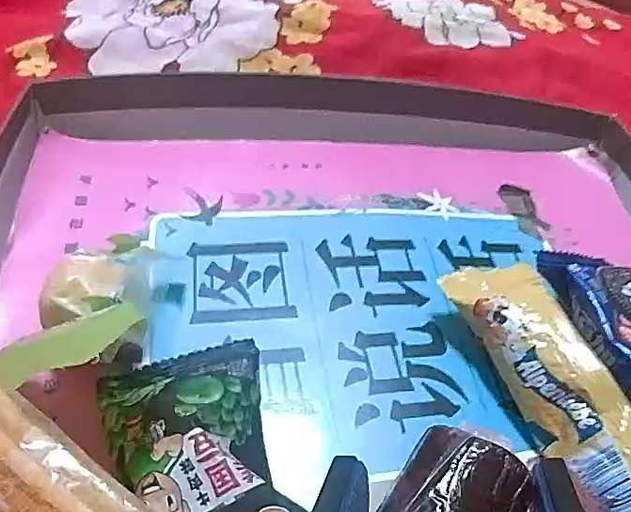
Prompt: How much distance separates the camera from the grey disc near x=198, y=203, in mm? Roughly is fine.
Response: not visible

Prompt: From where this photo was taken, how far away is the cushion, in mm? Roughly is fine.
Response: can't see any cushion

Prompt: Compute the depth of point x=4, y=160 in camera coordinates. Give it in mm. Roughly is fine.
Response: 211

Prompt: Depth reading at the green nut bag, in mm? Roughly is fine.
Response: 140

Prompt: For this image, determine the depth of the yellow bar near x=560, y=405. Give it in mm. Roughly is fine.
Response: 163

